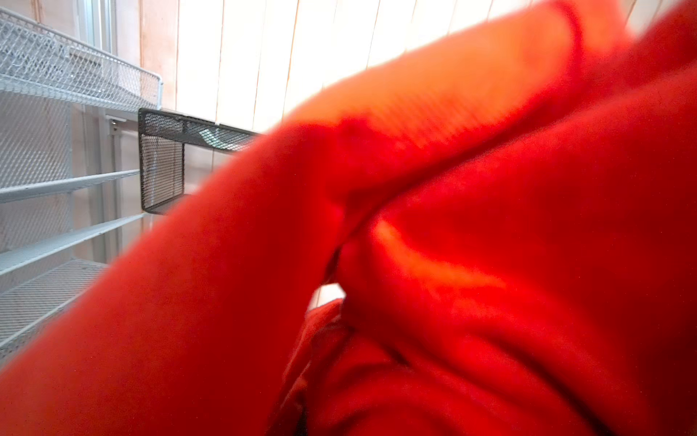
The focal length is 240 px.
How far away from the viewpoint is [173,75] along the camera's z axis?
42.2 centimetres

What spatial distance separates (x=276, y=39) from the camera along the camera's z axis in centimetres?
43.0

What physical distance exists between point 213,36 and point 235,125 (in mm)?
135

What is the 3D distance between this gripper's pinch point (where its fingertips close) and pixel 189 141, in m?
0.35

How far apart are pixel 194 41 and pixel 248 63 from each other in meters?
0.09

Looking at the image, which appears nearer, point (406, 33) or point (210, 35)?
point (210, 35)

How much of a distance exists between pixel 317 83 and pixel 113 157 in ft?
1.22

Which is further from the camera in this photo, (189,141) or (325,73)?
(325,73)

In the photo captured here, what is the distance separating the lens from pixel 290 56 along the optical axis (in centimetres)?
44.0

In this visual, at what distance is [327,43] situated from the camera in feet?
1.45

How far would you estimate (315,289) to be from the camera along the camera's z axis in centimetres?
6.9

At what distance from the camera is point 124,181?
45.2cm

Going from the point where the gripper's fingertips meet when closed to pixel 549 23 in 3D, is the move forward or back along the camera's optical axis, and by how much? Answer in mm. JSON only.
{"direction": "back", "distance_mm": 45}

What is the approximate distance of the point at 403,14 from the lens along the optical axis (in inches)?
17.56

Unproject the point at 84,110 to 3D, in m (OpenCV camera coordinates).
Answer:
(-0.379, -0.157, 0.359)

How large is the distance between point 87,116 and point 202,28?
21.9 cm

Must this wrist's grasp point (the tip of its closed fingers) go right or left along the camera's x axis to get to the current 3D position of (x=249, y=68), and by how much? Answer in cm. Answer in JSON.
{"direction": "left", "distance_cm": 16.5}

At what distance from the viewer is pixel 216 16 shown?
1.342ft

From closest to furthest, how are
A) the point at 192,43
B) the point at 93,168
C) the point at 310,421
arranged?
the point at 310,421 → the point at 93,168 → the point at 192,43

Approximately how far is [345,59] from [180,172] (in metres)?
0.37

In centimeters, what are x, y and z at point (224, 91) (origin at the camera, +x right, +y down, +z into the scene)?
(-21.3, -22.5, 44.1)

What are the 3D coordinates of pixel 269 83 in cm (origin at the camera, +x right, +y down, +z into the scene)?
(-13.3, -24.2, 44.8)

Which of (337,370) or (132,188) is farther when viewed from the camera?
(132,188)

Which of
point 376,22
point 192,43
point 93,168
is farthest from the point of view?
point 376,22

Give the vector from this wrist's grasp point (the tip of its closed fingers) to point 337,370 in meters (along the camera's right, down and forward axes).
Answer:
(-0.001, -0.012, -0.024)

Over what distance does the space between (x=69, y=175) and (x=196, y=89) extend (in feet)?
0.73

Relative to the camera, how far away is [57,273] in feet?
1.20
